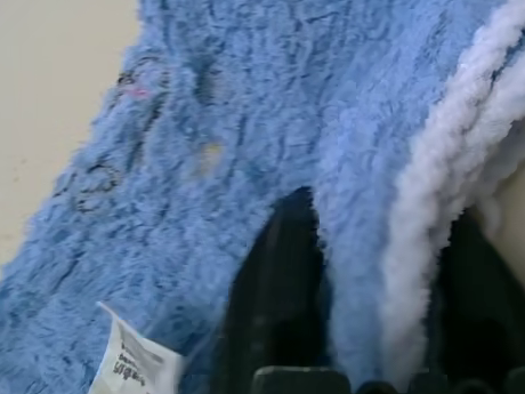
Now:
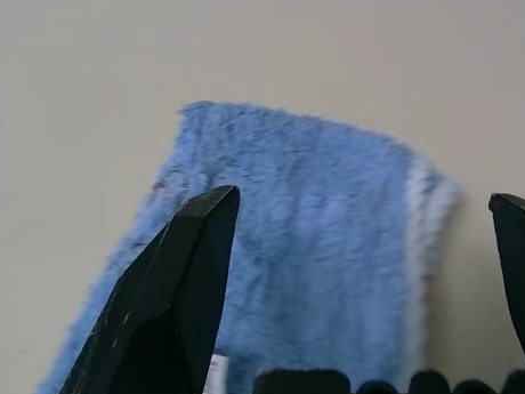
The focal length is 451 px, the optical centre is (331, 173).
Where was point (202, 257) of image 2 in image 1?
on the gripper
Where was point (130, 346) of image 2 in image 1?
on the gripper
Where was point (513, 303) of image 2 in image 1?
on the gripper
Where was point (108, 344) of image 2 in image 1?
on the gripper
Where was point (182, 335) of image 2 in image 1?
on the gripper
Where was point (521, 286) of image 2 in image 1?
on the gripper
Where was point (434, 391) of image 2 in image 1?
on the gripper
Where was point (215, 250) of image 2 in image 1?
on the gripper
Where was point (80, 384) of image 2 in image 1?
on the gripper
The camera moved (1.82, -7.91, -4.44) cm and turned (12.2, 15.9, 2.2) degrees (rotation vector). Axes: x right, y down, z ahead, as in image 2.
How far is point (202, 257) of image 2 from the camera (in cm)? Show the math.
Same point in image 1: it moves with the camera, so can't triangulate
Depth by eye ≈ 9.2 cm
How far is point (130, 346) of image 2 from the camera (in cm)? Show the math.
Same point in image 1: it moves with the camera, so can't triangulate
Depth by eye ≈ 6.9 cm
